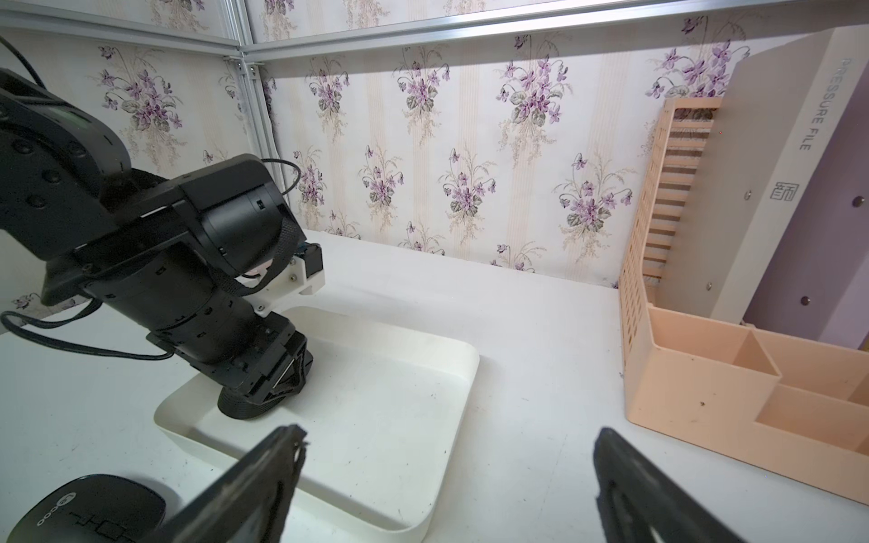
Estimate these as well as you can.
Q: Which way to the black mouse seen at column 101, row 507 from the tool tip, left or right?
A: left
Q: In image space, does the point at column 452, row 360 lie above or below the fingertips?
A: above
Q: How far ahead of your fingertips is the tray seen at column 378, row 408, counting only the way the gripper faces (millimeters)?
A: 164 millimeters
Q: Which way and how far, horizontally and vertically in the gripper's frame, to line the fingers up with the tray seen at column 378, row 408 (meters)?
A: 0.064 meters left, 0.178 meters down
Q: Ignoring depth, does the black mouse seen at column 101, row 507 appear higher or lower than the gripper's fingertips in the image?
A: lower
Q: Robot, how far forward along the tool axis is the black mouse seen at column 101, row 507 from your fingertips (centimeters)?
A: 6.6 centimeters
